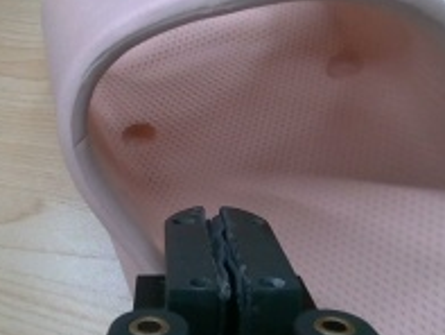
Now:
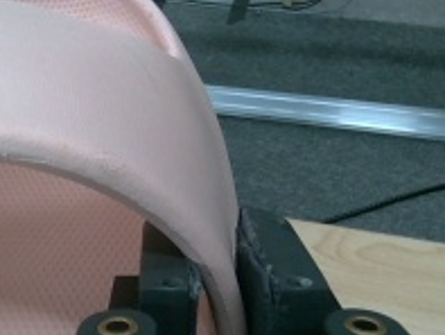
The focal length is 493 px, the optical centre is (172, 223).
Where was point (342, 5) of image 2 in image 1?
out of view
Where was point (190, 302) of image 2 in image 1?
on the gripper
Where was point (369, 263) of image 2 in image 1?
out of view
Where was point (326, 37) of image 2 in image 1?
out of view
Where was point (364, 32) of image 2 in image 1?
out of view
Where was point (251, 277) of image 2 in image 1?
on the gripper
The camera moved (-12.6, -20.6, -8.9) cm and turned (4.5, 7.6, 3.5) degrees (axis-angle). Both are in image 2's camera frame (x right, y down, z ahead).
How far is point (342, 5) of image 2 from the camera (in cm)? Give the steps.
Match in image 1: out of view, so can't triangulate
Estimated depth ≈ 138.0 cm
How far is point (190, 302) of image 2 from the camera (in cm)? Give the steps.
Match in image 1: it moves with the camera, so can't triangulate
Estimated depth ≈ 7.7 cm
